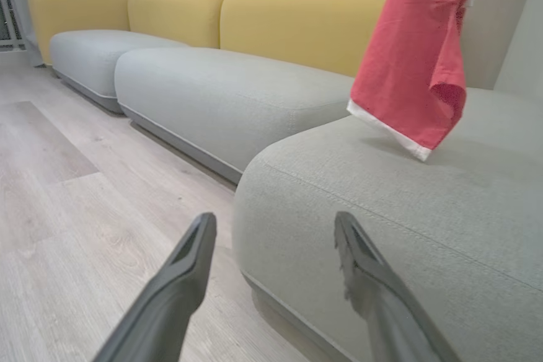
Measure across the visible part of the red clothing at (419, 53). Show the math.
True size ~ 13.2 cm
Endpoints: (371, 39), (462, 66)
Size in the image = sqrt((462 - 371)**2 + (66 - 39)**2) = 95 px
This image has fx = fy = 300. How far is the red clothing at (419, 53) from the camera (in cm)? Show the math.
Depth = focal length * true size / size in the image = 300 * 13.2 / 95 = 41.7 cm
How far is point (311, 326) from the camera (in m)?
0.482
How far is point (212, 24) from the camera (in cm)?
180.2
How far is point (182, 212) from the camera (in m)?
0.935
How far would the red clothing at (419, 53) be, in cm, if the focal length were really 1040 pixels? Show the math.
Depth = focal length * true size / size in the image = 1040 * 13.2 / 95 = 144.5 cm
